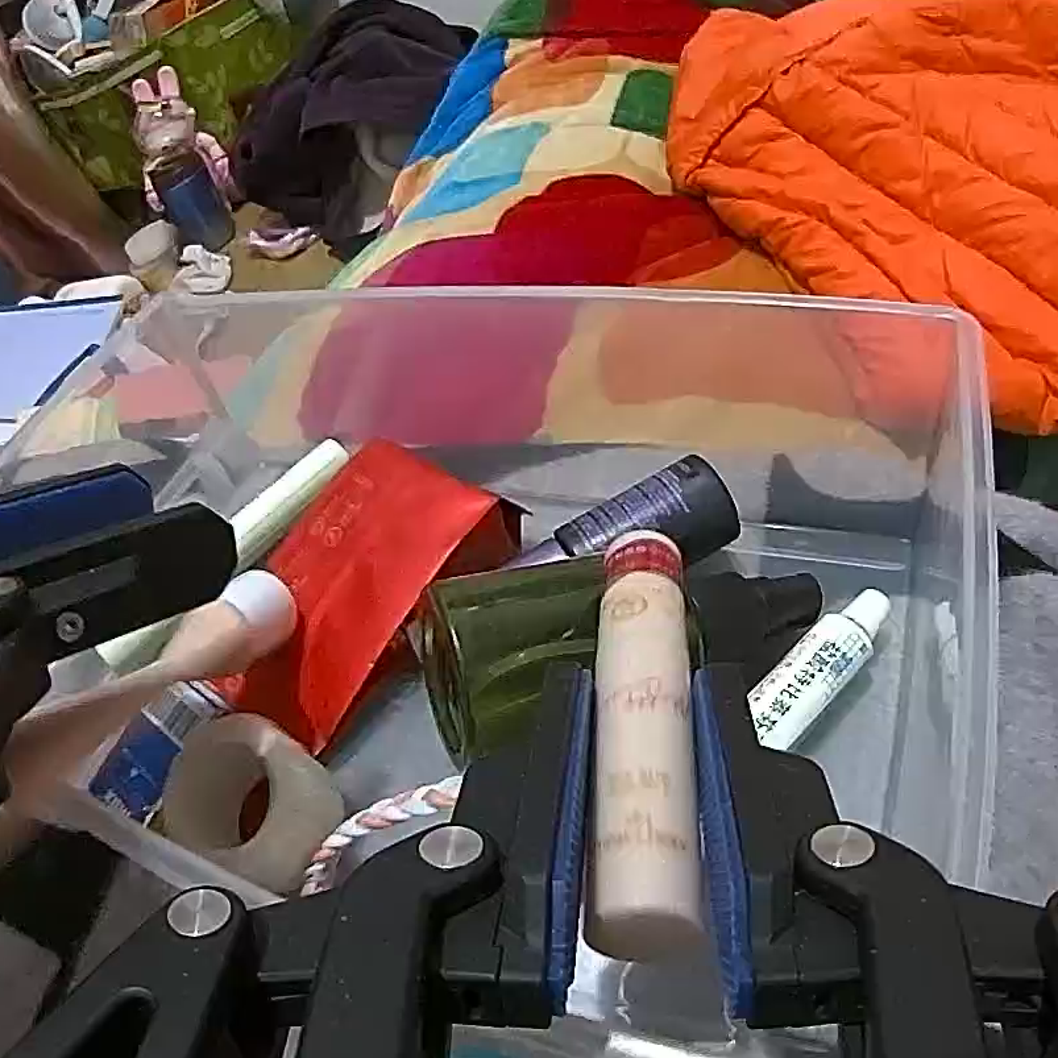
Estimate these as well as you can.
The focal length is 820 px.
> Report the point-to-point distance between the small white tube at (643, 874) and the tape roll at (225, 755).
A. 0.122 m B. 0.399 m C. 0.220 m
A. 0.122 m
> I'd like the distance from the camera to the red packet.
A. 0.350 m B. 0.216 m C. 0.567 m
B. 0.216 m
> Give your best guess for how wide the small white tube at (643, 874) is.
0.013 m
